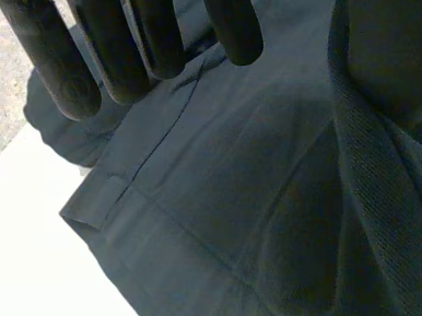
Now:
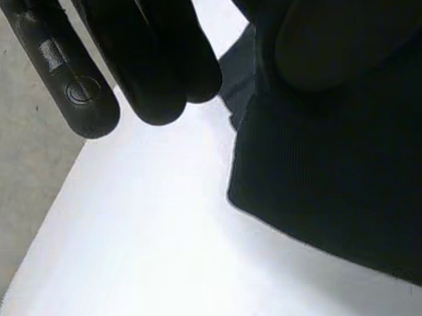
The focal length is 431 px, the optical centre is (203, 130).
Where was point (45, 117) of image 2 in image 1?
out of view
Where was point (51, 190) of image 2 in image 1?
out of view
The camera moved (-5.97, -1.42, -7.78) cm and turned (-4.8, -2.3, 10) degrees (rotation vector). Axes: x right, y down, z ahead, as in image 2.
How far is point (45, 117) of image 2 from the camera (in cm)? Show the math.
Same point in image 1: out of view, so can't triangulate
Depth by eye: about 72.0 cm
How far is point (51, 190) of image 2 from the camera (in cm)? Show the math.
Same point in image 1: out of view, so can't triangulate
Depth by eye: about 74.4 cm
